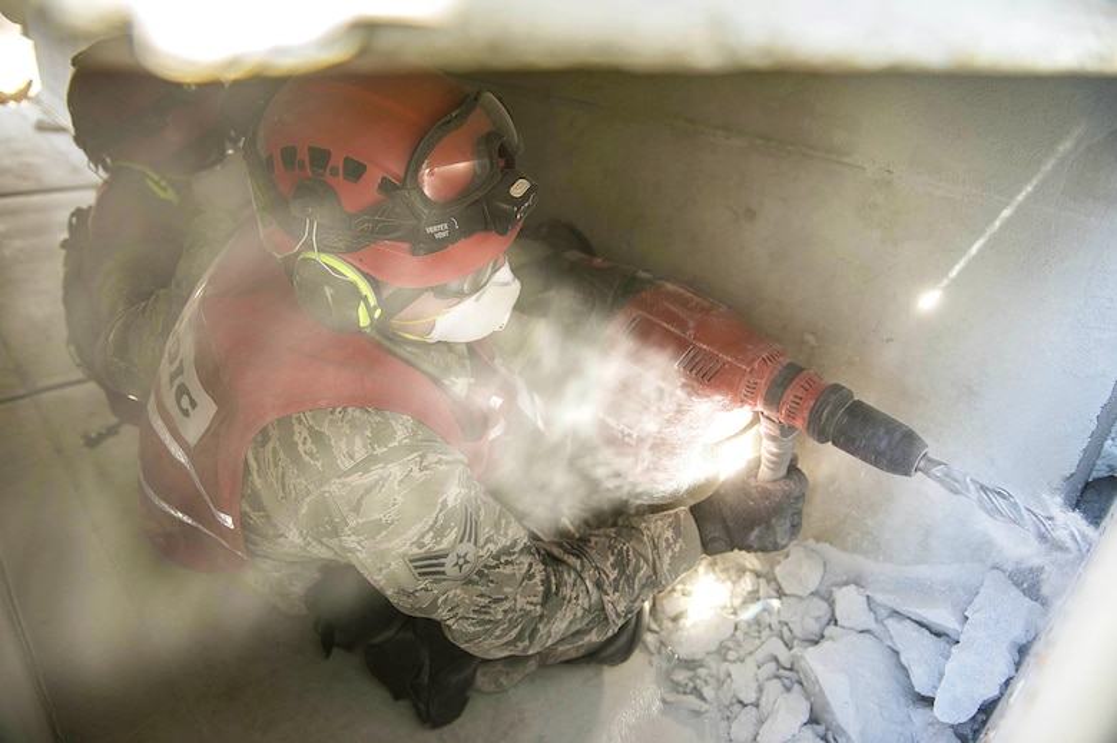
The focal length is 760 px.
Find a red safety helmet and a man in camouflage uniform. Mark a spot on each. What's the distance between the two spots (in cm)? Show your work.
Red safety helmet: pixel (388, 175), depth ≈ 67.6 cm
Man in camouflage uniform: pixel (416, 405), depth ≈ 74.4 cm
Offset across the image ≈ 20.7 cm
Depth offset = 74.4 − 67.6 = 6.8 cm
Distance = √(offset across the image² + depth offset²) = √(20.7² + 6.8²) = 21.8 cm
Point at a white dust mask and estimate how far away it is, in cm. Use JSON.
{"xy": [479, 311], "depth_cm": 80.5}
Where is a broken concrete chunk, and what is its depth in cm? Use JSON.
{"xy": [908, 586], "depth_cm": 90.1}
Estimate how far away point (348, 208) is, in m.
0.68
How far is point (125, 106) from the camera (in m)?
1.07
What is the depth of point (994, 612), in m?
0.78
